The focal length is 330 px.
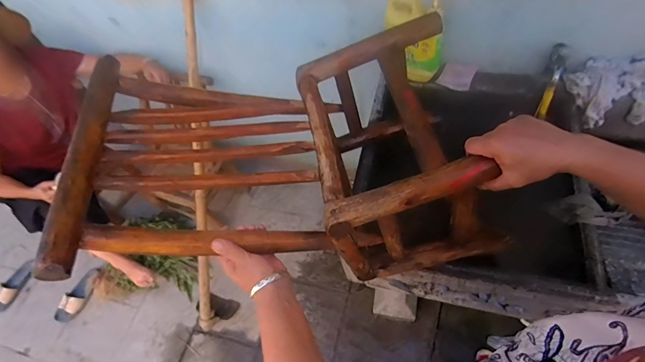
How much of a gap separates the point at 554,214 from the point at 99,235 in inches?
32.08

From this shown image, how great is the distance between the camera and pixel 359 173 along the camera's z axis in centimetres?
83.2

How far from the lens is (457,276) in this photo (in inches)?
26.17

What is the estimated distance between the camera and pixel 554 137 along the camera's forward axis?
0.395 m

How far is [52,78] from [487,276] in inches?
66.76

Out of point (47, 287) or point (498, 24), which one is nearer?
point (498, 24)

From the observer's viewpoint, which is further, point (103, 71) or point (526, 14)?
point (526, 14)

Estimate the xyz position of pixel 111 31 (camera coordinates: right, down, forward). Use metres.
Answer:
(-0.854, -0.605, 1.386)

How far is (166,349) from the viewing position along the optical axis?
1.433 metres

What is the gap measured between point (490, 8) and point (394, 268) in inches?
29.41

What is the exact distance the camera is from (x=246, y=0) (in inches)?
41.88

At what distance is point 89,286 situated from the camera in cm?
159.0

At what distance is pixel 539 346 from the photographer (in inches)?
11.03

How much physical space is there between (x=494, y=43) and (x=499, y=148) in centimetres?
72.9

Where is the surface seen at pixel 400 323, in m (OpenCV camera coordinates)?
(0.304, 0.553, 1.288)

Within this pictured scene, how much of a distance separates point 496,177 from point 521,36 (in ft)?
2.898

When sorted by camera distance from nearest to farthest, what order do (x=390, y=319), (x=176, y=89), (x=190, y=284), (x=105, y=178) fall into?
(x=105, y=178)
(x=176, y=89)
(x=390, y=319)
(x=190, y=284)

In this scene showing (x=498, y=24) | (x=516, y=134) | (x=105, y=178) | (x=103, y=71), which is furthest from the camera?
(x=498, y=24)

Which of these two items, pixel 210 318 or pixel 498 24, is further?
pixel 210 318

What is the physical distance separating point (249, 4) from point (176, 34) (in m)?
0.389

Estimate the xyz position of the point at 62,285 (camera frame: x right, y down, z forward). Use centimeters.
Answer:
(-126.7, 51.1, 167.7)

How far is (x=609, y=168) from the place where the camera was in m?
0.362

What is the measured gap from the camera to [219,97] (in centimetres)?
66.1
